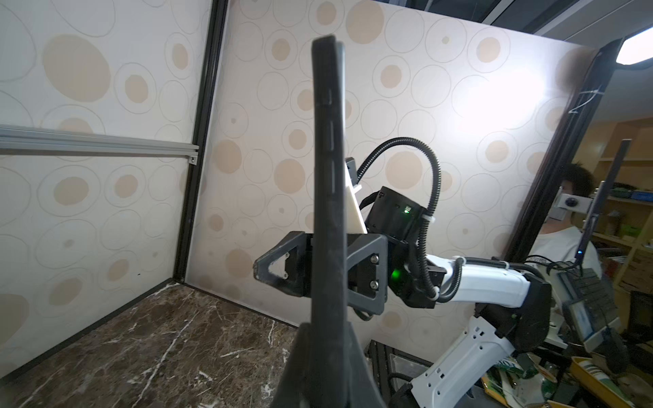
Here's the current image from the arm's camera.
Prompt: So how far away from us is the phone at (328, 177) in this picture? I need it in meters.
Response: About 0.075 meters from the camera.

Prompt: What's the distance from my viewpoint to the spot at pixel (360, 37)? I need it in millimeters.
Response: Estimated at 654 millimeters.

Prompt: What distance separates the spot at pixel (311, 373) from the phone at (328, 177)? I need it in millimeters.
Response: Best guess: 53 millimeters.

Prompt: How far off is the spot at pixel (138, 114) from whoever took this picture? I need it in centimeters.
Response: It's 55.9 centimeters away.

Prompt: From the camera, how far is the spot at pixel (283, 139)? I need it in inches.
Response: 28.8 inches, roughly.

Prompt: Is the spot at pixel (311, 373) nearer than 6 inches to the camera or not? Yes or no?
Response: Yes.

